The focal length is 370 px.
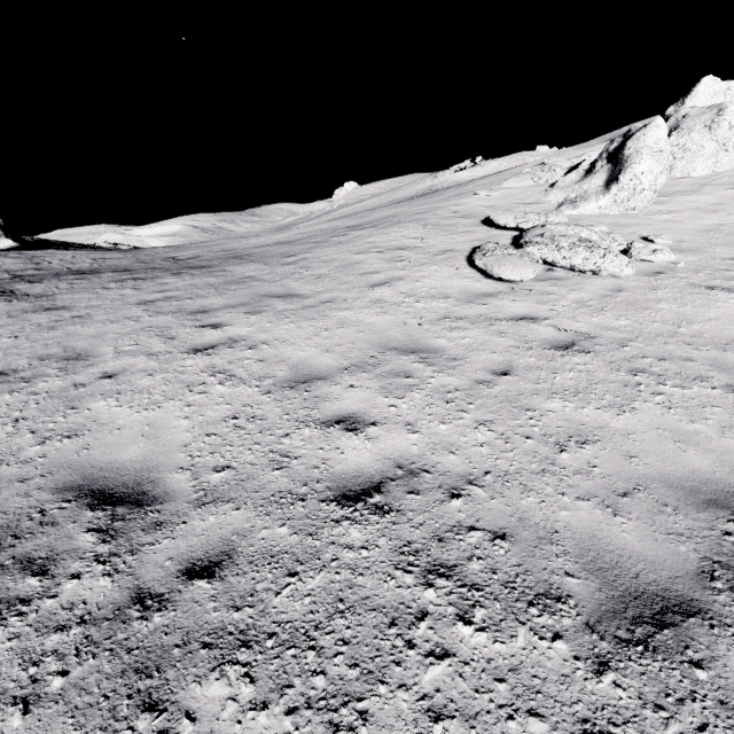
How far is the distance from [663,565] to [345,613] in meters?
2.31

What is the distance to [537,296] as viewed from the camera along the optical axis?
23.9ft

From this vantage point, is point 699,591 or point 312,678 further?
point 699,591

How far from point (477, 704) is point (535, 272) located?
287 inches

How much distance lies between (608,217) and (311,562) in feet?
44.1

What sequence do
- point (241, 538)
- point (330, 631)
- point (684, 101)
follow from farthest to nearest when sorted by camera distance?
point (684, 101)
point (241, 538)
point (330, 631)

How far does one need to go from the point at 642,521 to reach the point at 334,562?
2.52 m

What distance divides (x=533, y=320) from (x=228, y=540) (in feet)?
19.1

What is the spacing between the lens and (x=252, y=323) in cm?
705

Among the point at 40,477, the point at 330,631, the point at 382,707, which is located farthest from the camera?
the point at 40,477

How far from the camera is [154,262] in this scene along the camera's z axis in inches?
639

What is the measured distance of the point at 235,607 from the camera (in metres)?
2.54

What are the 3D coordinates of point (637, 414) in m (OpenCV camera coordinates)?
(3.08, 0.54, 4.18)

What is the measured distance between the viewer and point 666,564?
266 centimetres

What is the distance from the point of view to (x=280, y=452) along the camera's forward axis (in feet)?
13.0

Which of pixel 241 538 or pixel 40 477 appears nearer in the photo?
pixel 241 538

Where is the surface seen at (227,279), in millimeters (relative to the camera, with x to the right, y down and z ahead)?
(-4108, -2587, 10820)

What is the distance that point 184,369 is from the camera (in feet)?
18.5

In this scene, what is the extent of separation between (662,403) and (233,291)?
8841 mm

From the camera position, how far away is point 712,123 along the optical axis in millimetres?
12430

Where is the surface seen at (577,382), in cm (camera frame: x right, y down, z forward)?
(274, 20, 479)

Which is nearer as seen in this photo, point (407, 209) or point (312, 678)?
point (312, 678)

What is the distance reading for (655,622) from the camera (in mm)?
2332
